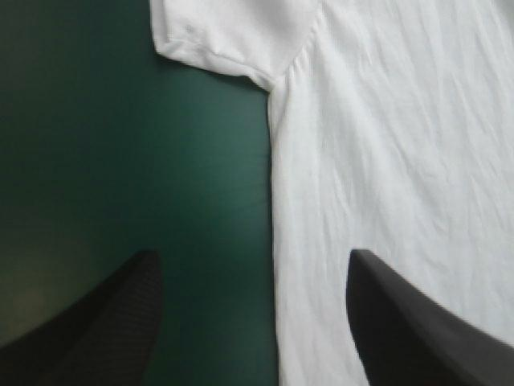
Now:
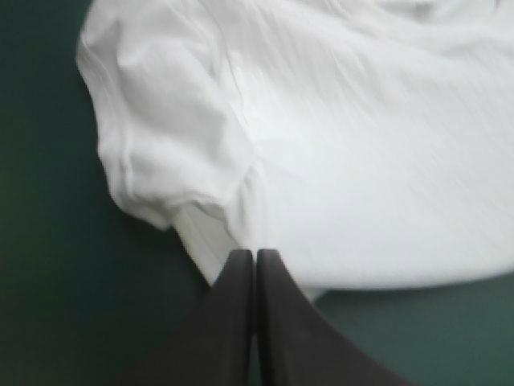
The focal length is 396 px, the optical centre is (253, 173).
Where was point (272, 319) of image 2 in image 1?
on the gripper
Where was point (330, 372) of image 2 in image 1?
on the gripper
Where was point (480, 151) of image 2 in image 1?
out of view
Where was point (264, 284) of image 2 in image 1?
on the gripper
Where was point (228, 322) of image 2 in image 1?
on the gripper
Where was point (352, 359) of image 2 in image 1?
on the gripper
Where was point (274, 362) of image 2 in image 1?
on the gripper
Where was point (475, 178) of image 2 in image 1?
out of view
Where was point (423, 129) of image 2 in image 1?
out of view
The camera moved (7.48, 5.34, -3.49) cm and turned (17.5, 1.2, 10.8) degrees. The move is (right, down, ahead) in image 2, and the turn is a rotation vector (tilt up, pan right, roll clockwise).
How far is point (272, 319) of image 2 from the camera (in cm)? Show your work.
Same point in image 1: it moves with the camera, so can't triangulate
Depth by eye ≈ 7.9 cm
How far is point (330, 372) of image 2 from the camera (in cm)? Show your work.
Same point in image 1: it moves with the camera, so can't triangulate
Depth by eye ≈ 6.1 cm
